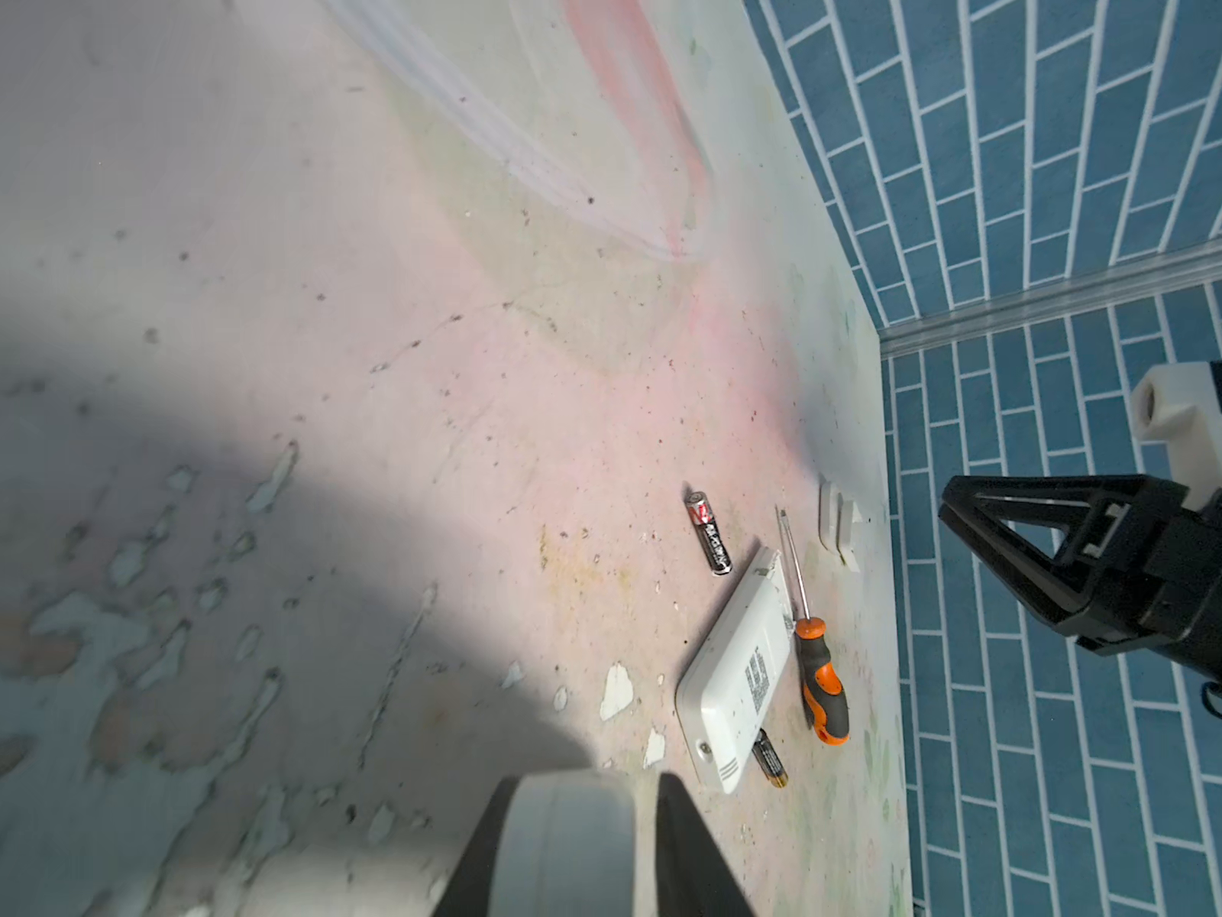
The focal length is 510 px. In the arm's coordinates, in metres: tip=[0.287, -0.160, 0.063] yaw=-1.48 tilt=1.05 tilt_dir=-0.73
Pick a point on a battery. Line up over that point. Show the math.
Battery: pixel (700, 510)
Where the gripper would land: (408, 748)
Error right in the picture ≈ 0.146 m
Error up in the picture ≈ 0.070 m
Picture right, in the arm's axes = (cos(yaw), sin(yaw)) = (cos(-1.48), sin(-1.48)) = (0.091, -0.996)
Picture up, in the arm's axes = (-sin(yaw), cos(yaw)) = (0.996, 0.091)
Move = error right × picture right + error up × picture up = 0.146 × (0.091, -0.996) + 0.070 × (0.996, 0.091) = (0.083, -0.139) m
New position = tip + move = (0.287, -0.160) + (0.083, -0.139) = (0.370, -0.299) m
Length of the move = √(0.083² + (-0.139)²) = 0.162 m
Lined up already (within 0.02 m)? 0.162 ≥ 0.02, so no
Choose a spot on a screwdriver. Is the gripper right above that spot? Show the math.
Screwdriver: pixel (822, 689)
Where the gripper would land: (408, 748)
Error right in the picture ≈ 0.301 m
Error up in the picture ≈ -0.026 m (as if seen from straight overhead; perspective puts the point's pixel above the landing spot)
Picture right, in the arm's axes = (cos(yaw), sin(yaw)) = (cos(-1.48), sin(-1.48)) = (0.091, -0.996)
Picture up, in the arm's axes = (-sin(yaw), cos(yaw)) = (0.996, 0.091)
Move = error right × picture right + error up × picture up = 0.301 × (0.091, -0.996) + (-0.026) × (0.996, 0.091) = (0.001, -0.302) m
New position = tip + move = (0.287, -0.160) + (0.001, -0.302) = (0.288, -0.462) m
Length of the move = √(0.001² + (-0.302)²) = 0.302 m
Lined up (within 0.02 m)? 0.302 ≥ 0.02, so no
